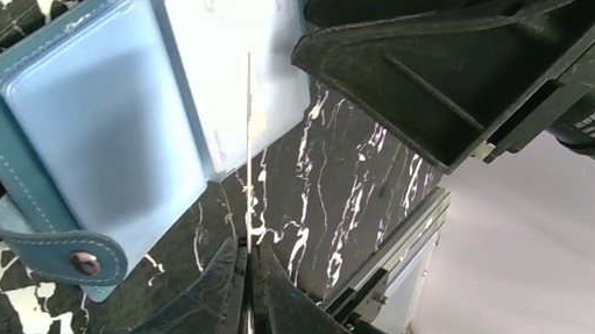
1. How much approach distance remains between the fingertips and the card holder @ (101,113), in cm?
about 4.2 cm
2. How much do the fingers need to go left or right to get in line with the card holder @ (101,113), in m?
left: 0.047 m
